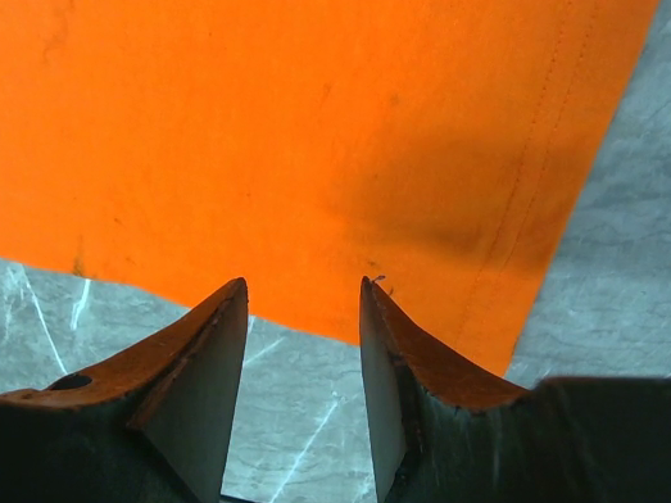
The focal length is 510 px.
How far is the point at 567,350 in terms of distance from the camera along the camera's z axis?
7.64 inches

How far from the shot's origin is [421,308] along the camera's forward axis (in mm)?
195

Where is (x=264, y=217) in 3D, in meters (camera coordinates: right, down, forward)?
(-0.027, -0.013, 0.190)

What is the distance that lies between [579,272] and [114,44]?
7.08 inches

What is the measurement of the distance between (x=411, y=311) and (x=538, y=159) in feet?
0.24

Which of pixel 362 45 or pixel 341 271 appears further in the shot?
pixel 341 271

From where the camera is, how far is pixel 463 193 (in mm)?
171

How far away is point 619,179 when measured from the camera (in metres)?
0.16

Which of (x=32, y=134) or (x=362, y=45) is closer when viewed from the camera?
(x=362, y=45)

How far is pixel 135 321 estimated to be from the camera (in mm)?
232

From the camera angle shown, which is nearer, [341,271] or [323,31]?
[323,31]

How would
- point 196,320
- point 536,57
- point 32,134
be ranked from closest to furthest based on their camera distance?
point 196,320 < point 536,57 < point 32,134

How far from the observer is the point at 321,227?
0.19 meters

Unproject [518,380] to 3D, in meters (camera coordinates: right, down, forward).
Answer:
(0.073, 0.051, 0.205)

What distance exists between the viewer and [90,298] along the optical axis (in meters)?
0.23

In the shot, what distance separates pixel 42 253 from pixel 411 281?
163mm

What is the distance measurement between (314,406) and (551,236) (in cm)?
12.9

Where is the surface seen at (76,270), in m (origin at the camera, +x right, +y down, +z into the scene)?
(-0.116, 0.008, 0.222)

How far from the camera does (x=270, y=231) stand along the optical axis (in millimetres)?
193

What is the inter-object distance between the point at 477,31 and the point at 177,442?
0.438ft

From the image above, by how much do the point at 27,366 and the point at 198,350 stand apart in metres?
0.23

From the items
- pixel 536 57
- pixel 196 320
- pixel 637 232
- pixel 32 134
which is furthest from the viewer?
pixel 32 134

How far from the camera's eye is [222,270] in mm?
206
